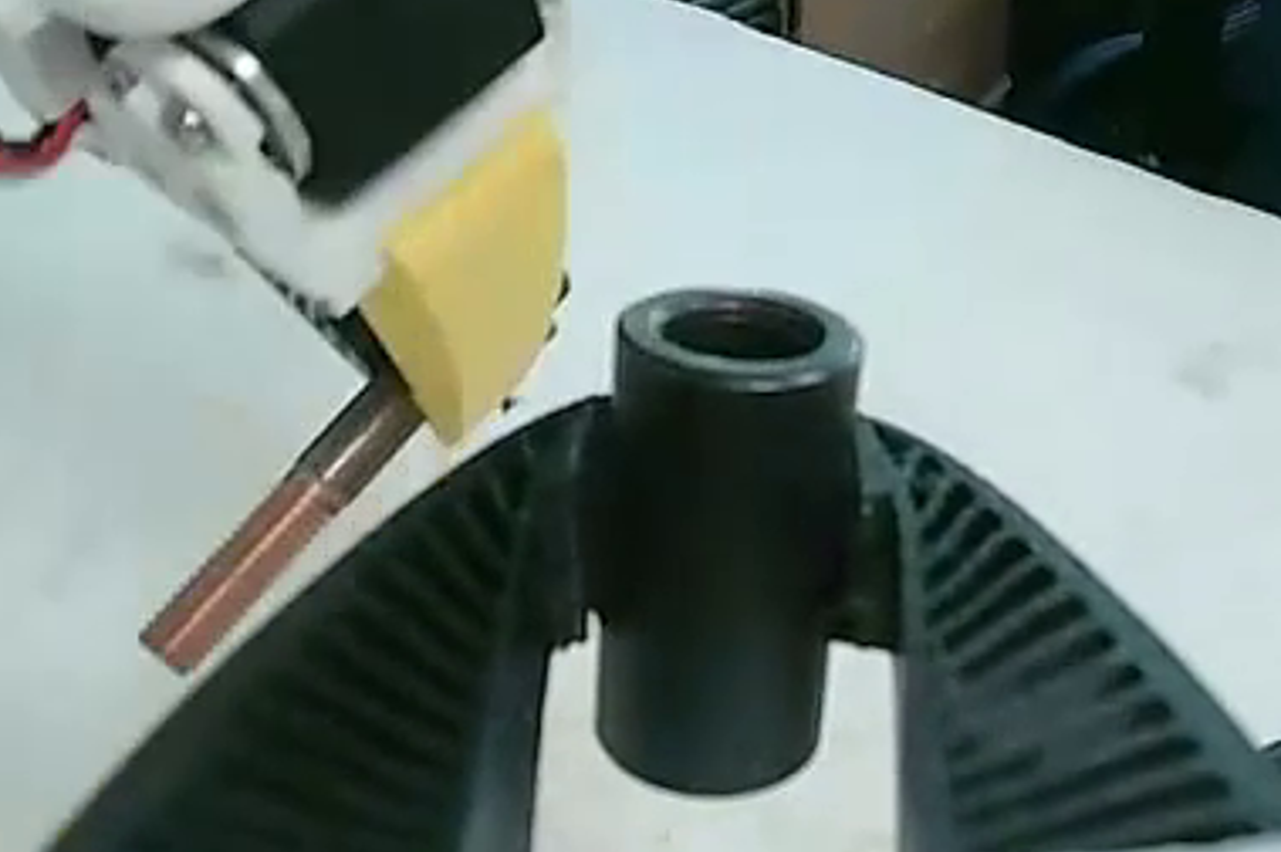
I need the width of the black cylindrical metal sleeve at pixel [724, 495].
0.8 inches
What's the overall length of the black cylindrical metal sleeve at pixel [724, 495]?
1.6 inches
Tell me the distance between the camera and the black cylindrical metal sleeve at pixel [724, 495].
4.6 inches
